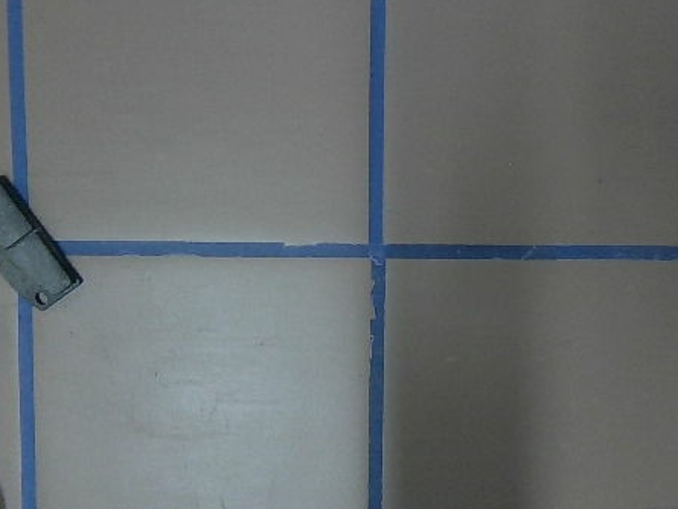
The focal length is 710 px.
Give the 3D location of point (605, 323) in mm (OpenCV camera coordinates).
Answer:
(184, 48, 479)

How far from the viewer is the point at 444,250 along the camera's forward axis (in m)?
0.48

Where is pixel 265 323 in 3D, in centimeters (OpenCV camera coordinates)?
(-5.0, 4.8, 48.6)

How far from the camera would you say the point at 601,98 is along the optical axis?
47.2 centimetres

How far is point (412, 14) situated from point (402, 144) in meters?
0.09

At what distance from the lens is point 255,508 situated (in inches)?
19.41

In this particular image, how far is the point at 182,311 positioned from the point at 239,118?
0.14 metres

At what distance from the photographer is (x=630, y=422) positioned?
0.48 meters

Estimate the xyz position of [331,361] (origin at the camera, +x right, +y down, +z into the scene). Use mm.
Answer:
(-5, 74, 486)

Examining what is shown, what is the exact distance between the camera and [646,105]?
471mm

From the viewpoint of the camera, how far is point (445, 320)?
1.582 feet

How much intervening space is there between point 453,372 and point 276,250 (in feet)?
0.48

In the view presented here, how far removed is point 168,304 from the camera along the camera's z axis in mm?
488

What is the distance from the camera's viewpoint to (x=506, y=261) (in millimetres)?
479

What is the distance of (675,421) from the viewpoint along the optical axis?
481 mm

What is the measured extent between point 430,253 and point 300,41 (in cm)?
16.6

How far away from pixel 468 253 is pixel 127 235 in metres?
0.23

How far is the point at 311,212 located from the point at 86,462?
0.23m
